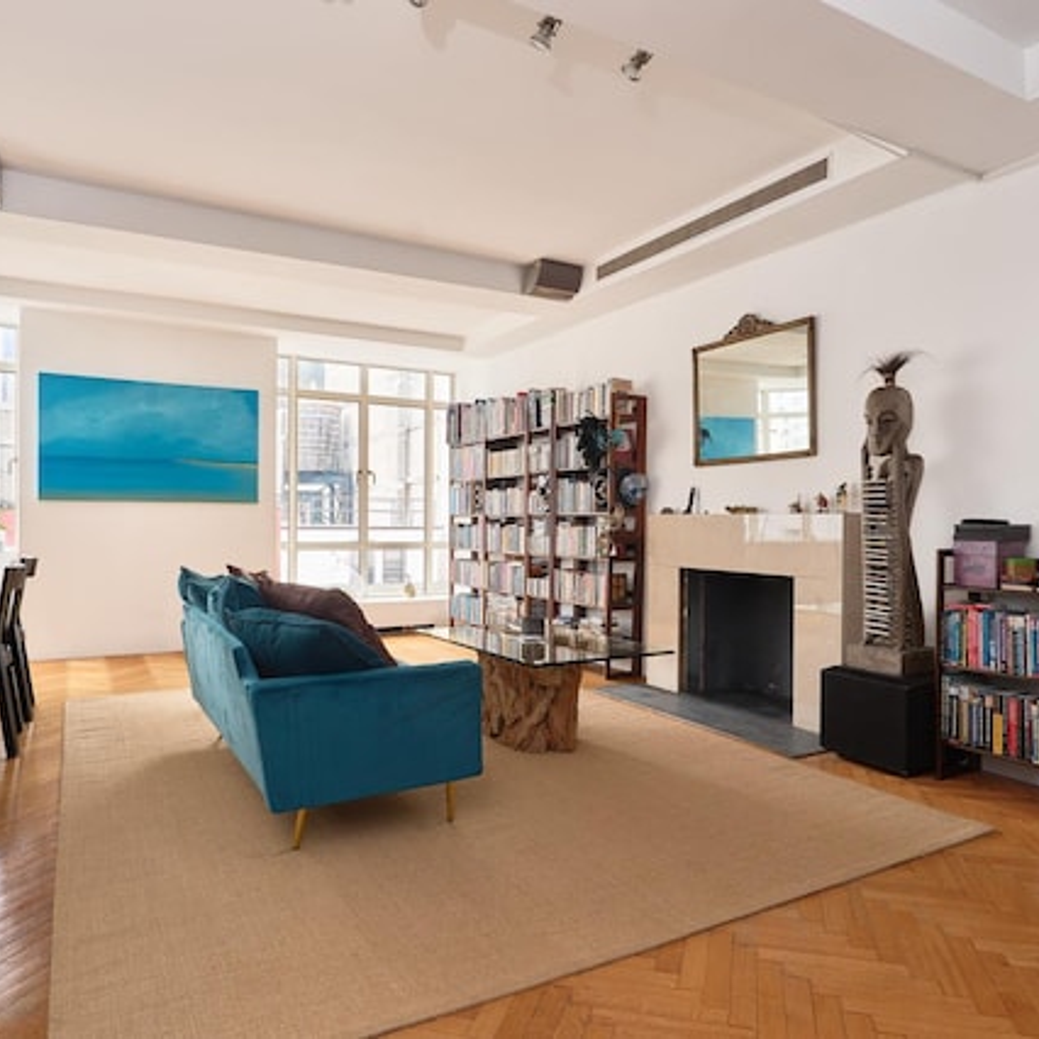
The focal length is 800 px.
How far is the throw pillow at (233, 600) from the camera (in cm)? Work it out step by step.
Edges: (197, 602), (266, 603)
Actual span ≈ 30.3 cm
Apparent span = √((266 - 197)² + (603 - 602)²) = 69 px
Depth = focal length × actual span / apparent span = 800 × 30.3 / 69 = 351.3 cm
